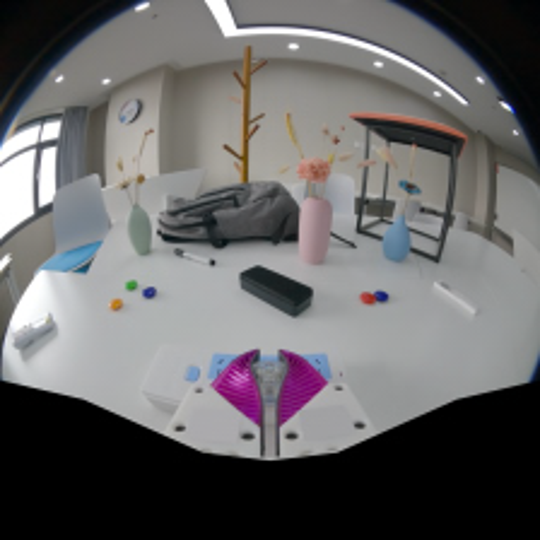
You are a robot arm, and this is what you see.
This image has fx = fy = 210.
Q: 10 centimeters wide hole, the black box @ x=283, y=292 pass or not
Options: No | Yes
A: Yes
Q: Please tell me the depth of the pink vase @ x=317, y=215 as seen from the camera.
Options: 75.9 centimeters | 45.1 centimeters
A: 45.1 centimeters
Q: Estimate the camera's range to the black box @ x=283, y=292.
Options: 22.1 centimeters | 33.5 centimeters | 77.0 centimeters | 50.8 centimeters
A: 33.5 centimeters
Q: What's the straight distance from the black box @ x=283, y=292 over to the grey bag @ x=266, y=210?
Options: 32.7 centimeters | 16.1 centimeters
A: 32.7 centimeters
